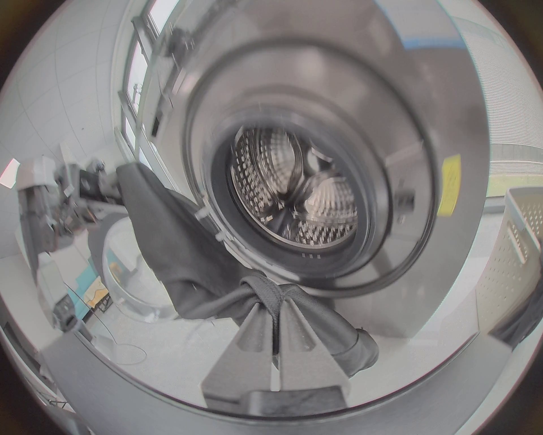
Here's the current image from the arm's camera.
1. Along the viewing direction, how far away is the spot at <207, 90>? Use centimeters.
15.5 cm
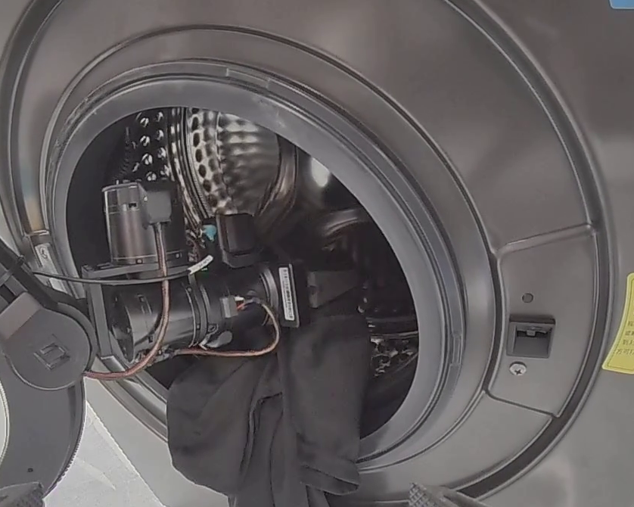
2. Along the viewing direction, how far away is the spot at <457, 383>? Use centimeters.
21.5 cm
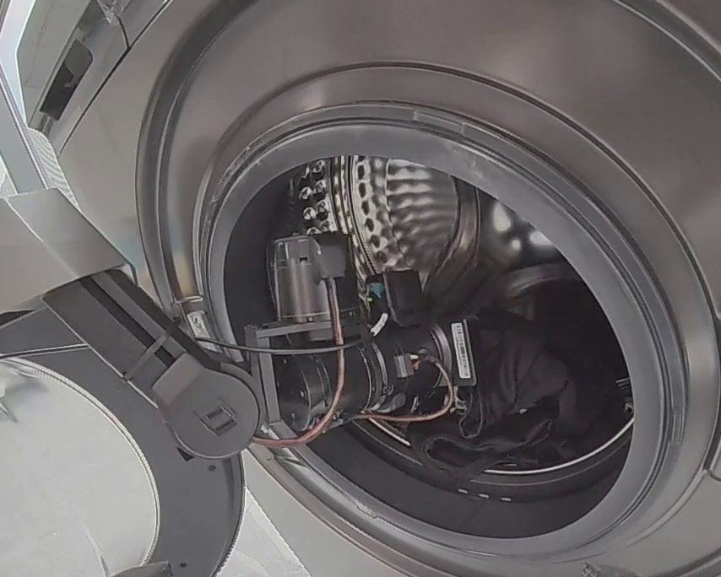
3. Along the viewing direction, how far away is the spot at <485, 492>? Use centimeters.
34.3 cm
